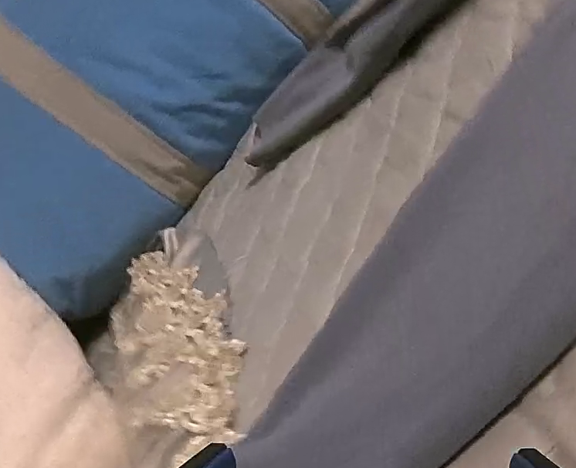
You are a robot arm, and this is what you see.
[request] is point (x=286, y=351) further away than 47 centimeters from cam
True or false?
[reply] False
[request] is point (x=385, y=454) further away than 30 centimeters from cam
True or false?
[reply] False
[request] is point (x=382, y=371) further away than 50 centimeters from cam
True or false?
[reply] False
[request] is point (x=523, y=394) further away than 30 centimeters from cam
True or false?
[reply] False
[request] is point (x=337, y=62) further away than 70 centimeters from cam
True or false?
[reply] False
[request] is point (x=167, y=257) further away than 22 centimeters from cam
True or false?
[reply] True
